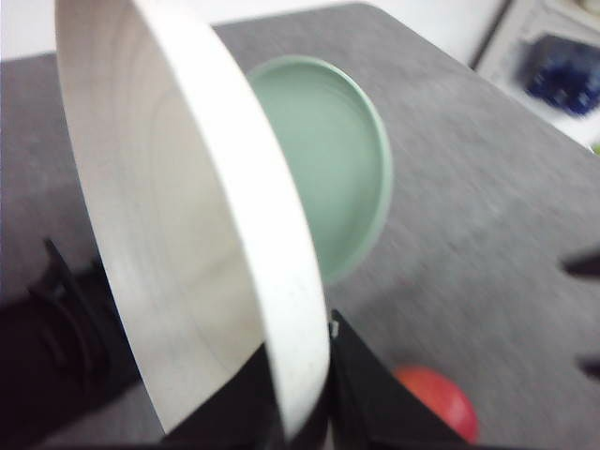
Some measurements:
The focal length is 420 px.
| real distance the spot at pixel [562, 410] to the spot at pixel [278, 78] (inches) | 15.7 |
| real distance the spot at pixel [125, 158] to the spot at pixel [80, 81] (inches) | 1.5 |
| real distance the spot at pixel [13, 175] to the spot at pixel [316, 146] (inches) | 12.5 |
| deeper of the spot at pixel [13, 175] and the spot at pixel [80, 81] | spot at pixel [13, 175] |
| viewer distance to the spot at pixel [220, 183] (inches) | 2.7 |
